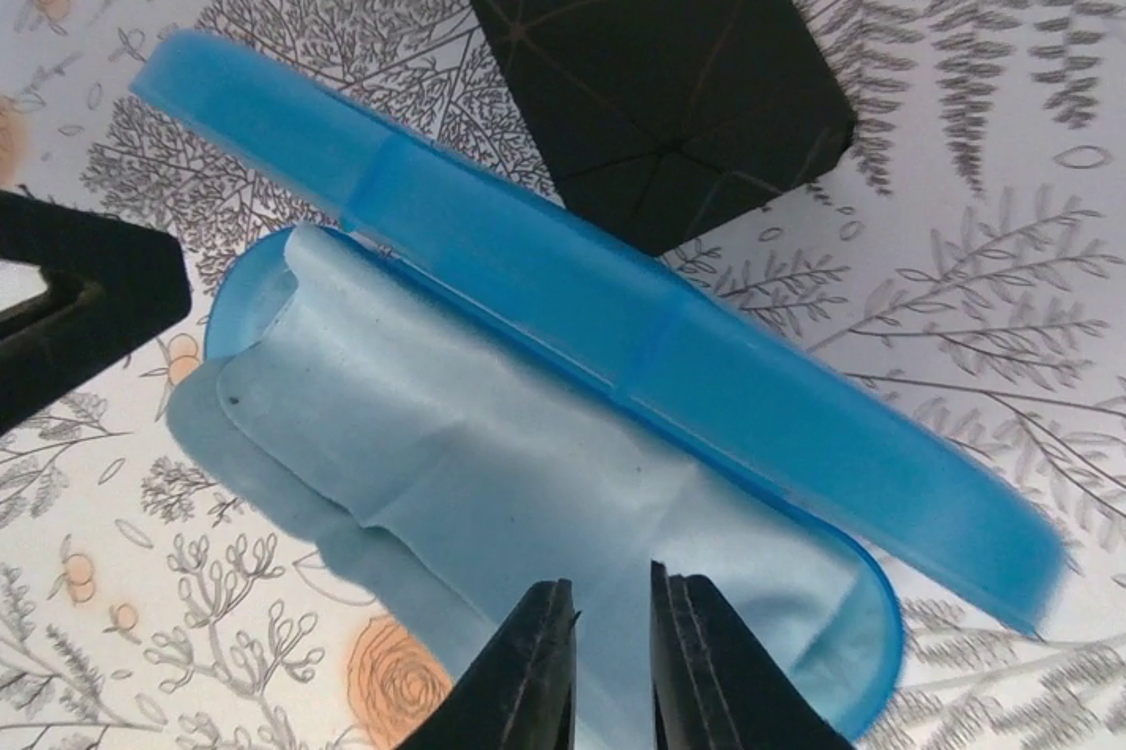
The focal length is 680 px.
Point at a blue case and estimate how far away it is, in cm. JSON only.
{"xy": [509, 259], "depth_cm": 8.0}
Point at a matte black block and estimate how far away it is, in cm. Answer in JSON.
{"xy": [681, 101], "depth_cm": 11.6}
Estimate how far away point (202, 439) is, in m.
0.146
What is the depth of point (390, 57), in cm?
17.0
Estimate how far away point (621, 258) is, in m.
0.079
